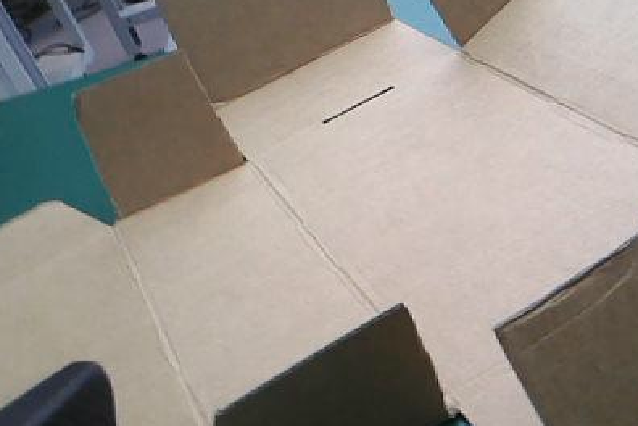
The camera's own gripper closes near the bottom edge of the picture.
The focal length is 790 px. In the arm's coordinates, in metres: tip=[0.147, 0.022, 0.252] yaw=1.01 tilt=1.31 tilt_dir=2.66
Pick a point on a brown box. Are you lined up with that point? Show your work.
Brown box: pixel (422, 186)
Spot straight below the gripper: below the picture
Offset right in the picture ~ -0.018 m
Offset up in the picture ~ 0.307 m
Picture right, in the arm's axes = (cos(yaw), sin(yaw)) = (cos(1.01), sin(1.01)) = (0.532, 0.847)
Picture up, in the arm's axes = (-sin(yaw), cos(yaw)) = (-0.847, 0.532)
Move = offset right * picture right + offset up * picture up = -0.018 * (0.532, 0.847) + 0.307 * (-0.847, 0.532) = (-0.270, 0.148) m
Goal = tip + move = (0.147, 0.022) + (-0.270, 0.148) = (-0.123, 0.170) m
Distance to move = sqrt((-0.270)**2 + 0.148**2) = 0.308 m
Lined up (within 0.02 m)? 0.308 >= 0.02, so no
